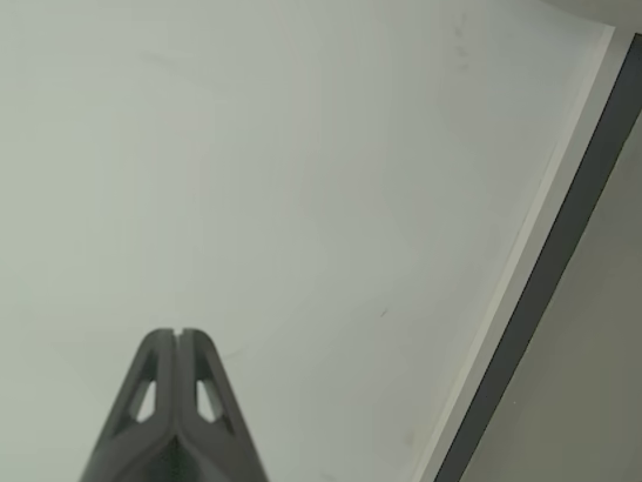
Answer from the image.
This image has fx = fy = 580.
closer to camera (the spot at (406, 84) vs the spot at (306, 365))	the spot at (406, 84)
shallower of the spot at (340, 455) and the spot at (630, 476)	the spot at (630, 476)
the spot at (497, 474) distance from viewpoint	31.5 inches
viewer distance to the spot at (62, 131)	20.3 inches
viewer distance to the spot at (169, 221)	23.0 inches
